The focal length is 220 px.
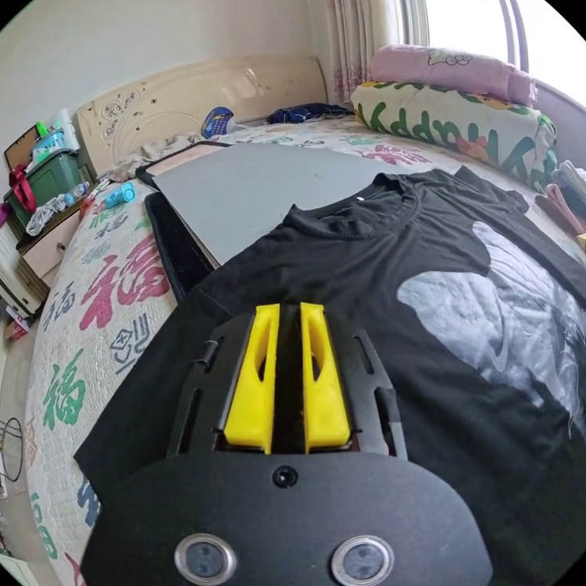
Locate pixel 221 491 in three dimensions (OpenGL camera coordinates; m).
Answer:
(-0.017, -0.048, -0.038)

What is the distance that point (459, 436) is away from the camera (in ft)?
0.303

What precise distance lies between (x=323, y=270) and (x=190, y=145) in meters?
1.226

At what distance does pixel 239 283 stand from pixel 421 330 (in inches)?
6.13

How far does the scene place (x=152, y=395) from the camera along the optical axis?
0.137 metres

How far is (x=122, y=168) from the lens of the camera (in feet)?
2.656

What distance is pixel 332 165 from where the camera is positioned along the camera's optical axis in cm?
42.4

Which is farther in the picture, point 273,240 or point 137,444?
point 273,240

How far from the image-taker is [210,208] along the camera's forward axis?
1.121ft

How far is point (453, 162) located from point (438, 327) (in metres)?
0.652

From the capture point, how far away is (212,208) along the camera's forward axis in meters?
0.341

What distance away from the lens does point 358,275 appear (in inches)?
7.47

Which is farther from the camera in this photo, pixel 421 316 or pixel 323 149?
pixel 323 149

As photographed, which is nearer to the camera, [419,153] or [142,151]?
[419,153]

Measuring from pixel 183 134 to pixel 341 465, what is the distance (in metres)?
1.527

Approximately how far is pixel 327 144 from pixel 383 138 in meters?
0.274

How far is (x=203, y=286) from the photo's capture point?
198 millimetres

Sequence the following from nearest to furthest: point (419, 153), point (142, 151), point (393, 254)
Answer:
point (393, 254)
point (419, 153)
point (142, 151)

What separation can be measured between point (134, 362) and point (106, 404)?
50 millimetres

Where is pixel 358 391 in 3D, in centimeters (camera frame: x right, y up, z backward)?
(2.3, -3.4, -7.1)

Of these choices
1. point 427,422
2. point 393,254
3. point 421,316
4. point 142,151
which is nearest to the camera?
point 427,422

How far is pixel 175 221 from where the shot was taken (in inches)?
13.12

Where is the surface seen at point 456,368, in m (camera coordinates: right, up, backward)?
(0.112, -0.050, -0.122)
